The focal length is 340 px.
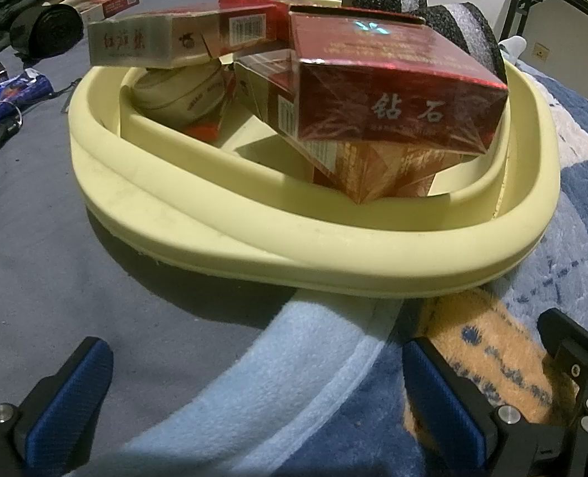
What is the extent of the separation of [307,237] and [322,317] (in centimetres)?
2.4

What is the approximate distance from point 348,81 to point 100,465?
0.12 meters

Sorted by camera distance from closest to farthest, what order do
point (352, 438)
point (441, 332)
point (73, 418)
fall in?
point (73, 418) → point (352, 438) → point (441, 332)

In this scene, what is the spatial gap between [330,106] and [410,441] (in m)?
0.10

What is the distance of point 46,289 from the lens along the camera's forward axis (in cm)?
10.9

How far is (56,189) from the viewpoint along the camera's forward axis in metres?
0.14

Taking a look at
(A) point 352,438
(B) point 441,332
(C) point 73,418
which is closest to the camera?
(C) point 73,418

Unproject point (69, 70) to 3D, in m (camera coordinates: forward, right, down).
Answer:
(0.227, -0.192, -0.151)

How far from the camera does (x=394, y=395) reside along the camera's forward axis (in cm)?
10.2

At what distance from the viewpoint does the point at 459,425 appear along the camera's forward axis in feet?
0.23

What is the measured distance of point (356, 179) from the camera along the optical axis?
0.318 ft

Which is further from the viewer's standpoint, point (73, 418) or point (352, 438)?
point (352, 438)

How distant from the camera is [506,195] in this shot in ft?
0.48

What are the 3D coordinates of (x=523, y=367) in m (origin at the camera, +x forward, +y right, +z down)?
(0.109, 0.095, 0.051)

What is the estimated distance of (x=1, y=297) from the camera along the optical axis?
0.10 metres

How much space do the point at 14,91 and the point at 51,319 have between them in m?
0.21

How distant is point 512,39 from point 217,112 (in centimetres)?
33.6

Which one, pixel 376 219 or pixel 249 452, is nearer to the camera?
pixel 249 452

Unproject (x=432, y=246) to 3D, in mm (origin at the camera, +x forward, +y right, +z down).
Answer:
(90, 39, 2)

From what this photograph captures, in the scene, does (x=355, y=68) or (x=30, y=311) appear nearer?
(x=355, y=68)

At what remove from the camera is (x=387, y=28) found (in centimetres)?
9.6

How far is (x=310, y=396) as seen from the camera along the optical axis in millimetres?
90

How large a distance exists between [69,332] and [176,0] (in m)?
0.41
